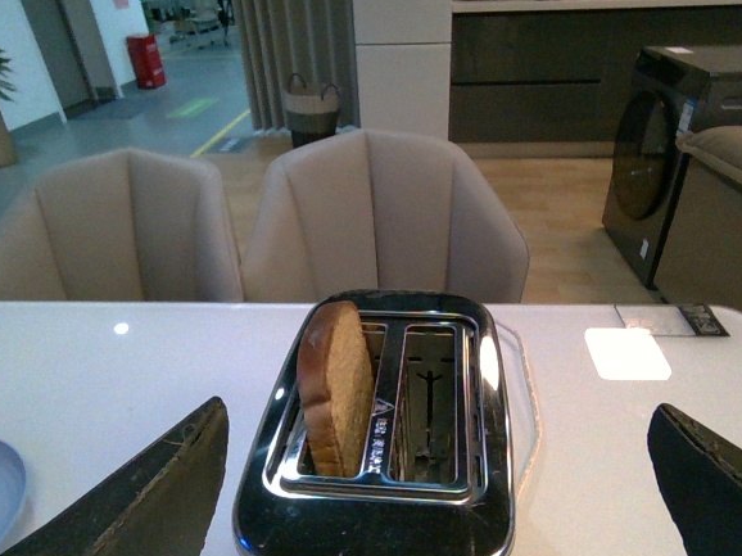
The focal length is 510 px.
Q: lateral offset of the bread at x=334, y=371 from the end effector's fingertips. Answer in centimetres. The arm's lateral step to align the jaws with the bread at x=334, y=371 is 4.4 centimetres left.
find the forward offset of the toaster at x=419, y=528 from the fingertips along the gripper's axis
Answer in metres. Only counting the approach direction, the toaster at x=419, y=528 is forward of the fingertip plane by 0.084 metres.
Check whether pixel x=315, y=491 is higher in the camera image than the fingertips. No.
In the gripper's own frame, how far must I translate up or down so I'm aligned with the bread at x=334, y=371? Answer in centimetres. In the tool frame, the vertical correction needed to align with the bread at x=334, y=371 is 11.6 centimetres down.
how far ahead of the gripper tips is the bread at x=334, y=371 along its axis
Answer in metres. In the gripper's forward direction, the gap from the tips to the bread at x=334, y=371 measures 0.165 metres.
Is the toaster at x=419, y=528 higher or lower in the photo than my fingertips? In the photo, the toaster at x=419, y=528 appears lower than the fingertips.
